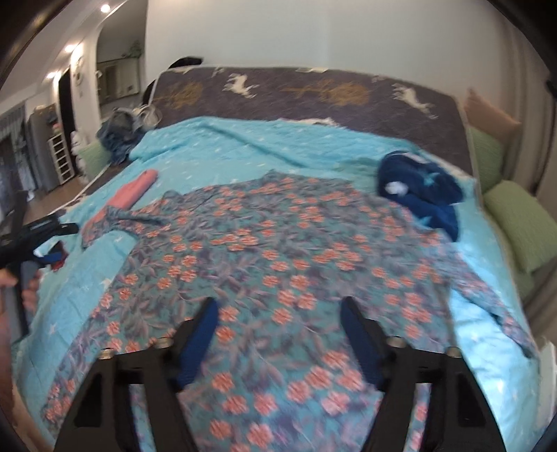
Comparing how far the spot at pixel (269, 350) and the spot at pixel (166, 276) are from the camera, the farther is the spot at pixel (166, 276).
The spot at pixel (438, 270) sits 24.9 centimetres from the camera.
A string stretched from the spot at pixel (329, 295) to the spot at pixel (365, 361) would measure 14.3 centimetres.
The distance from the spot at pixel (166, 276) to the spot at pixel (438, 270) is 36.5 centimetres.
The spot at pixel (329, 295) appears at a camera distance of 22.0 centimetres.
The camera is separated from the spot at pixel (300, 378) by 15.1 centimetres.
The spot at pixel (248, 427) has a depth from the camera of 12.1 centimetres.
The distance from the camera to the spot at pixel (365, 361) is 7.8 centimetres.
